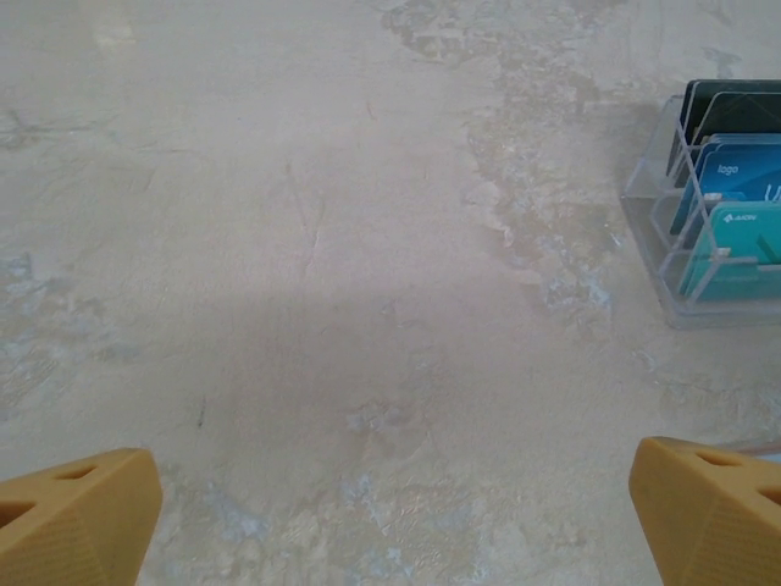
With col = 1 - int(2 * x / width), which index would the card holder at (736, 292) get, column 0 or column 1?
Column 0.
In photo terms, if a rope tied to the teal credit card at (747, 226) is pulled rightwards, does the teal credit card at (747, 226) move toward the centre or away from the centre?
Away from the centre.
If the camera pans right, will the teal credit card at (747, 226) drift toward the middle of the frame?
Yes.
Does a leftward nudge carry the card holder at (736, 292) toward the centre or away from the centre of the image?
Toward the centre.
